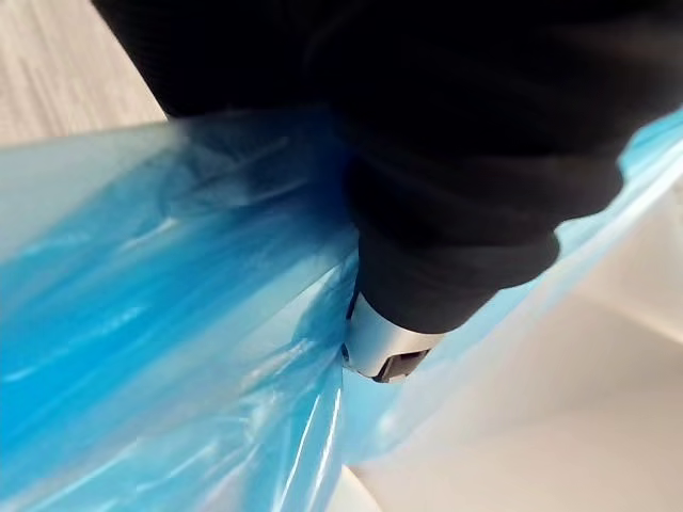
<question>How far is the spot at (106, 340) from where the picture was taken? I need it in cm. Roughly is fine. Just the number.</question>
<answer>13</answer>
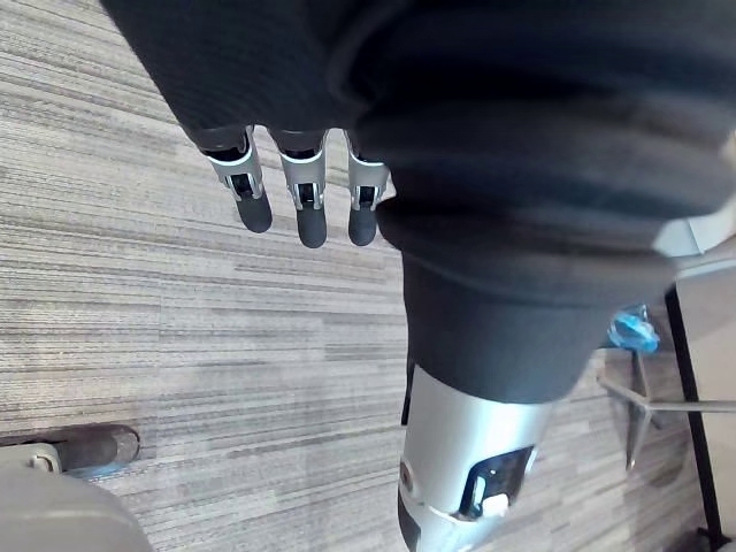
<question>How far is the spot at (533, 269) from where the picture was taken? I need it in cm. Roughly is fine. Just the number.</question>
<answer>6</answer>
